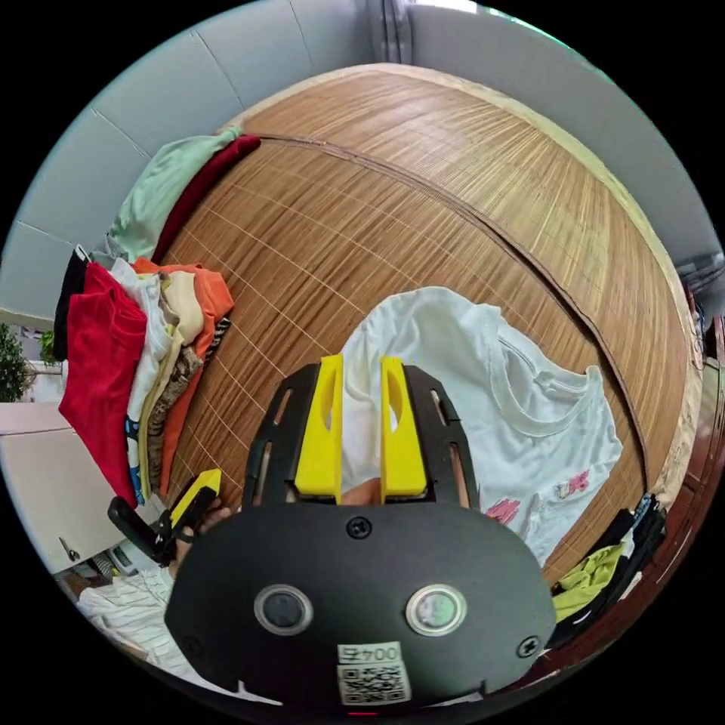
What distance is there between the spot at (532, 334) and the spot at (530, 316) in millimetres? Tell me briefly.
The distance is about 24 millimetres.
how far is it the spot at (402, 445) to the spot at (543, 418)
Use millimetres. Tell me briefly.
Somewhere around 250 millimetres.
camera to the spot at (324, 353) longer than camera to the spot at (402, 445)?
yes
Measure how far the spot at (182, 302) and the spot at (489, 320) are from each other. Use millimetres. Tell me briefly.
About 373 millimetres.
